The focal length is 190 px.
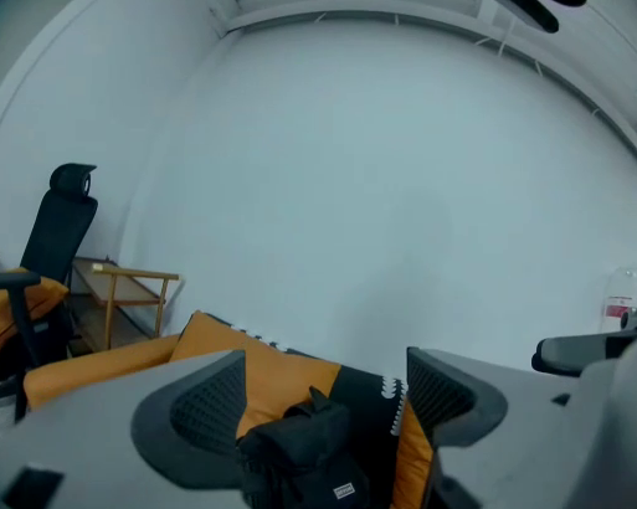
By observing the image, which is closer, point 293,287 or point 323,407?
point 323,407

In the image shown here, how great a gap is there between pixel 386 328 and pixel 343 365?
197mm

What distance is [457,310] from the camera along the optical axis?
0.530 meters

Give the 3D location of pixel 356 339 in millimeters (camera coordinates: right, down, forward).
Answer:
(128, 286, 586)

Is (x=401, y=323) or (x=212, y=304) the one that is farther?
(x=212, y=304)

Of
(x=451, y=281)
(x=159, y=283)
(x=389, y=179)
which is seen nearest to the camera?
(x=451, y=281)

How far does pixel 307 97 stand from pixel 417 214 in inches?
29.20

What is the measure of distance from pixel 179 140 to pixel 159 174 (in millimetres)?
227

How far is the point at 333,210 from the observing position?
2.152 feet

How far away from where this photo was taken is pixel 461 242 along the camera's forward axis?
554mm

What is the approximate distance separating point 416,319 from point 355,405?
0.335 metres

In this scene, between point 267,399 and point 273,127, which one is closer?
point 267,399

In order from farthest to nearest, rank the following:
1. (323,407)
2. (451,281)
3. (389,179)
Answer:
1. (389,179)
2. (451,281)
3. (323,407)

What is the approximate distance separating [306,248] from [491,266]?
0.673 metres

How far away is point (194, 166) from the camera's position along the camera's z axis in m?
0.817

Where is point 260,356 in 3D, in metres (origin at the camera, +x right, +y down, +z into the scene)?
(-0.171, 0.295, 0.489)

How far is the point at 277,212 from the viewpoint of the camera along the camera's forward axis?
69.7 centimetres

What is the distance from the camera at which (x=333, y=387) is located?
496mm

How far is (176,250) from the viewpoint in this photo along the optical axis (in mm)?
780

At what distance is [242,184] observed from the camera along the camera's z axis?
74.5 centimetres

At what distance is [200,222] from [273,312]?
52.2 centimetres

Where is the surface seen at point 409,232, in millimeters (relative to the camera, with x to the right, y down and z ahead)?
(307, -76, 596)

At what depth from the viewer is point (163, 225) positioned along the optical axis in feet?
2.679
